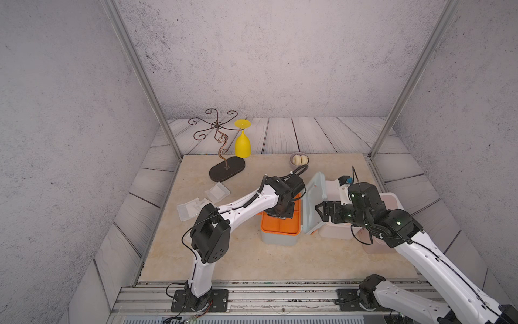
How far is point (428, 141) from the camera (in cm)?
85.0
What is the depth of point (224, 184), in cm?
110.1
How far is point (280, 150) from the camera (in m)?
1.252
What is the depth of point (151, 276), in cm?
80.5
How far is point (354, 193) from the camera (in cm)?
53.3
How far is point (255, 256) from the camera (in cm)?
85.6
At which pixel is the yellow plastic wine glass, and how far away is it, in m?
(242, 143), 0.965 m
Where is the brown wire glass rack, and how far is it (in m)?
(220, 169), 1.150 m
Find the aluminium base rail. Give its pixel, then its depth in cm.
(269, 298), 76.2 cm
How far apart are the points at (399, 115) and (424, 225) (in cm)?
53.6
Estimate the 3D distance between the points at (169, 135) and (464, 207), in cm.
132.5
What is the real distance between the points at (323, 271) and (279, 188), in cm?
45.1
